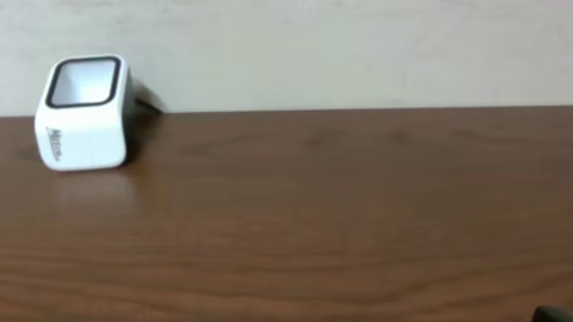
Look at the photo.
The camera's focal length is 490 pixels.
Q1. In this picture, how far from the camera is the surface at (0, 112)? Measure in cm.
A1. 62.5

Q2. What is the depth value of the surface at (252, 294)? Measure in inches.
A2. 13.1

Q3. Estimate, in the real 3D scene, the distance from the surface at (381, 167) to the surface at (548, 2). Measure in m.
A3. 0.260

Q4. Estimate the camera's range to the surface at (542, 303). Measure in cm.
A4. 32.0

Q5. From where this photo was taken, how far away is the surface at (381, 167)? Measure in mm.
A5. 480

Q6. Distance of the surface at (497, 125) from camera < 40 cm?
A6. Nope.

